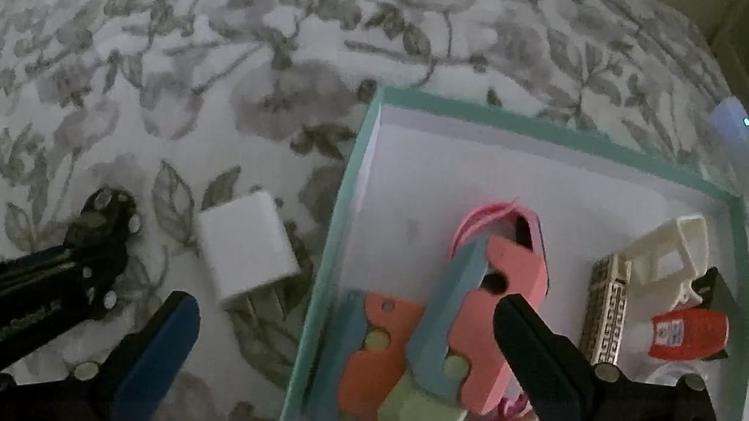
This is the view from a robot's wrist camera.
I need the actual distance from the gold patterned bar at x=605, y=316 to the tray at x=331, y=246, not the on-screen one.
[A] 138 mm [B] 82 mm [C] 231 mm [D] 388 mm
[A] 138 mm
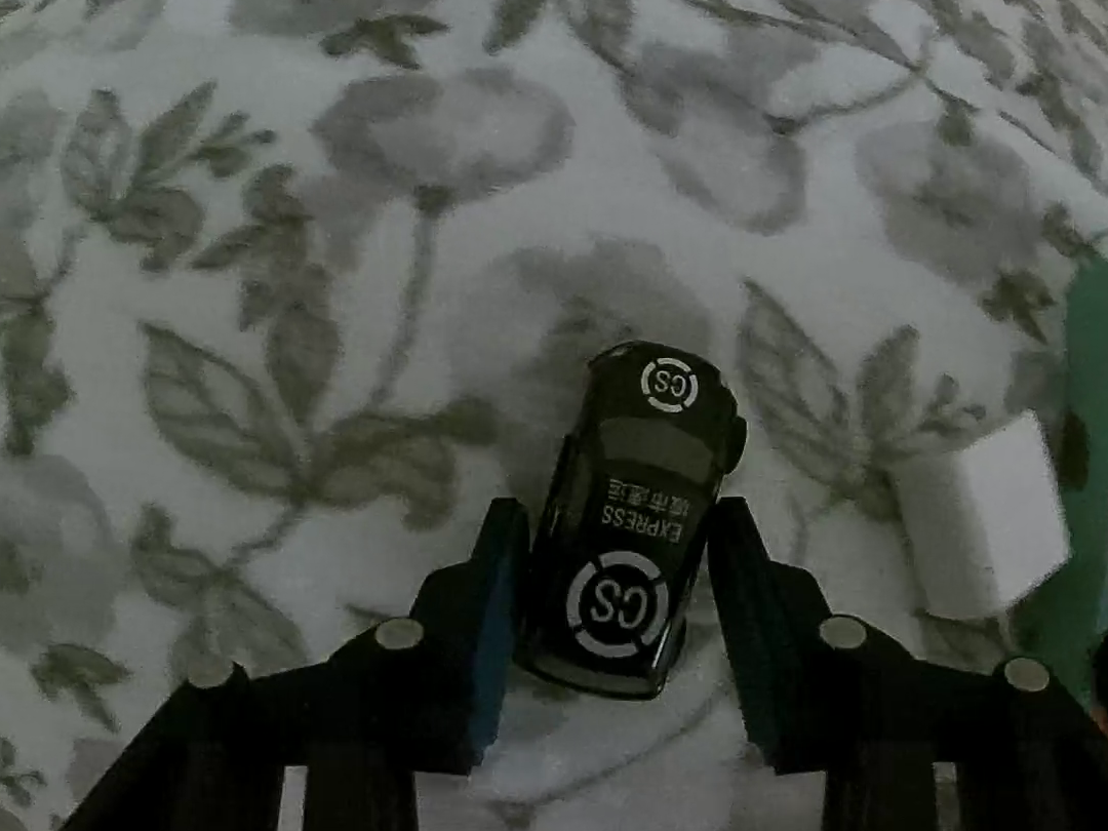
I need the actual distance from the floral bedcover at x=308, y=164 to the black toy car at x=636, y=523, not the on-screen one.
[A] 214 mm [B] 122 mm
[B] 122 mm
